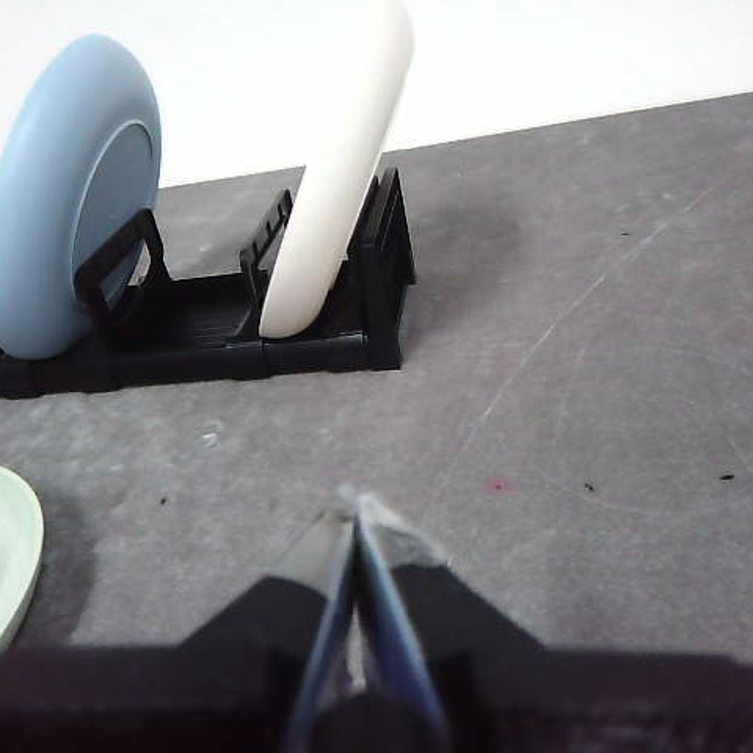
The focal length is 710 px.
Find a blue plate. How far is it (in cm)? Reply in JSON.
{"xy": [65, 220], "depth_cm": 36.6}
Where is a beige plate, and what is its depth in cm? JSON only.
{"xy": [338, 174], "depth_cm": 31.3}
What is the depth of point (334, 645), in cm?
10.2
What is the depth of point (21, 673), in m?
0.05
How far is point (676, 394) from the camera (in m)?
0.33
